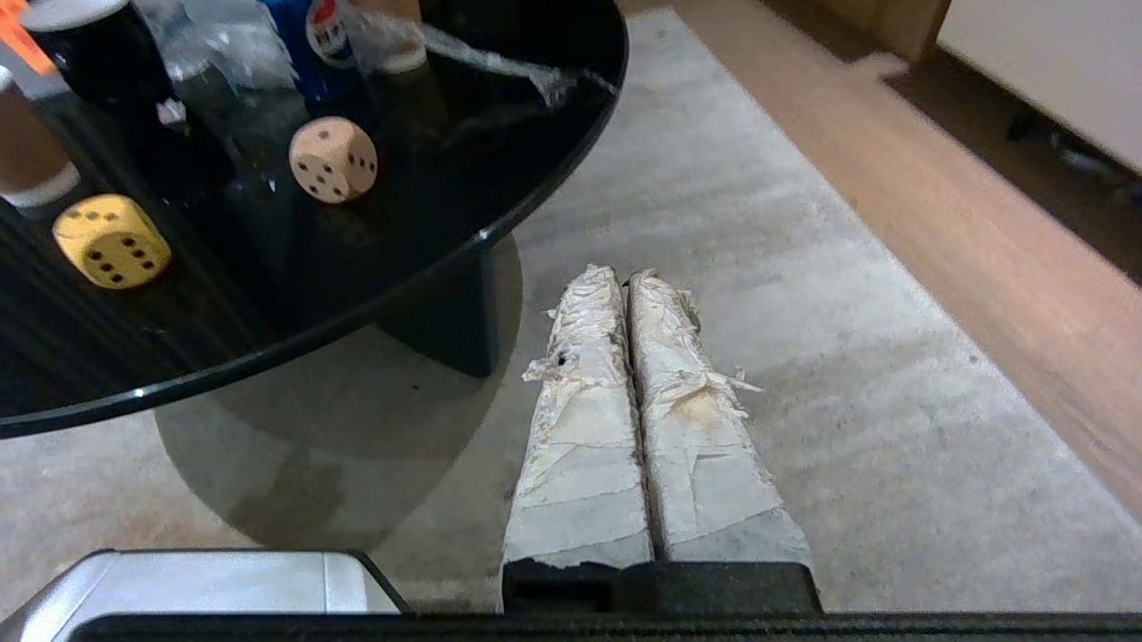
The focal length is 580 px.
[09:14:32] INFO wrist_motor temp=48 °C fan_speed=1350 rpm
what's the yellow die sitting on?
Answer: a shiny black table
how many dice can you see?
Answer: there are two dice.
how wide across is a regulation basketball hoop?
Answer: 18 inches, about 46 cm
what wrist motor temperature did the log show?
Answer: the wrist motor was at 48 °C.
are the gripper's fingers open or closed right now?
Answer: closed
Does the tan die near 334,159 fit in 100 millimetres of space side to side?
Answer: yes
